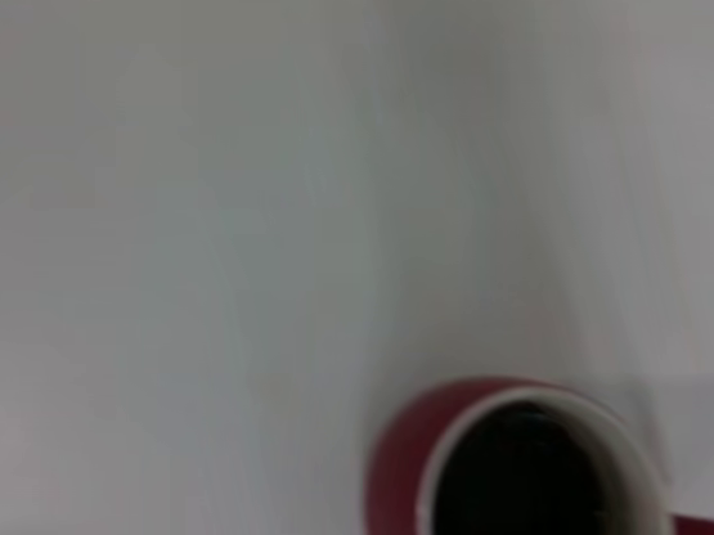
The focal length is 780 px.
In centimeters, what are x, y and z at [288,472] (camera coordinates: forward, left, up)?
(30.1, 2.6, -7.9)

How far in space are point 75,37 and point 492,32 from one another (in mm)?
178

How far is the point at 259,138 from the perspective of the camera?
1.072 feet

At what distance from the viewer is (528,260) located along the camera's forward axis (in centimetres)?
33.2

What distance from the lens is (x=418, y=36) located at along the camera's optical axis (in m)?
0.346

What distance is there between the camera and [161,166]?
0.319 m

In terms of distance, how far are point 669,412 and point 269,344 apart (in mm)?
170

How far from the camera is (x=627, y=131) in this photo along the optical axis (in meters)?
0.350

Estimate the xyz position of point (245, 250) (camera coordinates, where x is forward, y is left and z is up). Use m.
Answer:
(0.317, 0.045, 0.007)

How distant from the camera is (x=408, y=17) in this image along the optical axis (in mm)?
347

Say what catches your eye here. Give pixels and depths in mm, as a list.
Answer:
- cup [519, 482]: 295 mm

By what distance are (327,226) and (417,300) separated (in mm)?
48

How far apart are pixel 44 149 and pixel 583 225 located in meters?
0.225

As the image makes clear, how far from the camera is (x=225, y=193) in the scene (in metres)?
0.320

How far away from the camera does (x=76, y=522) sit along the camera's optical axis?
11.35 inches
